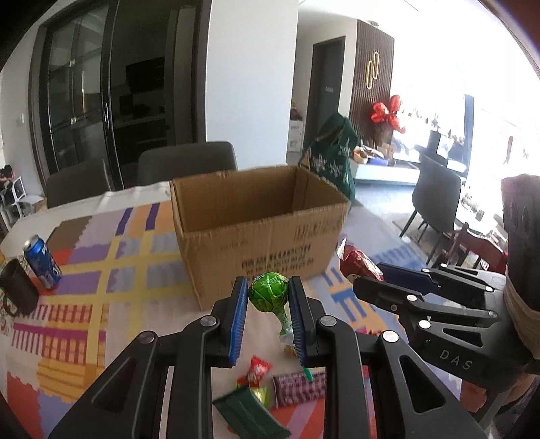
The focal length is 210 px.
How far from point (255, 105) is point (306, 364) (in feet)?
4.799

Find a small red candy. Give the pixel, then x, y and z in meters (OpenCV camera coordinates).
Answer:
(258, 370), at (-0.011, 0.168, 0.208)

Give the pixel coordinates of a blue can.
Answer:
[42, 267]

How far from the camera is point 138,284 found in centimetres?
30.7

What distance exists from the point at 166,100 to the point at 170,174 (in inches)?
41.69

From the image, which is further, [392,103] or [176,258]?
[392,103]

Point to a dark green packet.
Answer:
(250, 414)

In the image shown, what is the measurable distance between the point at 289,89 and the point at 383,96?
68.67 inches

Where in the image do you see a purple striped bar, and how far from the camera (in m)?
[299,393], 0.189 m

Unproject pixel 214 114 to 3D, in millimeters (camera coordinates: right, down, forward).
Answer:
(-350, -754, 1179)

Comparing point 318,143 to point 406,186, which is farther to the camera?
point 406,186

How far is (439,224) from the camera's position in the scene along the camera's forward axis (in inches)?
42.14

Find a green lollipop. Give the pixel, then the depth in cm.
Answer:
[269,296], 11.2 cm

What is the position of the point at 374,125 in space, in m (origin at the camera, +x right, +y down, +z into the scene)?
(1.421, -1.385, 2.242)

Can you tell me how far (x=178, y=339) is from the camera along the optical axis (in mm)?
69

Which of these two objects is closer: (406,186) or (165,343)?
(165,343)

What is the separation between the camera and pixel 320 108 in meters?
2.973

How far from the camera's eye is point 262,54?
3.285 feet

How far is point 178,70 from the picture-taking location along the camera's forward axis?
3.453 feet

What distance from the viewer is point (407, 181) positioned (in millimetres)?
2527

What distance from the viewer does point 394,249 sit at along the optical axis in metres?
0.425

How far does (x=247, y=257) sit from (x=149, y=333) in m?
0.184

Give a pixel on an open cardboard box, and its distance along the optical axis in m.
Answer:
(260, 233), 0.232 m
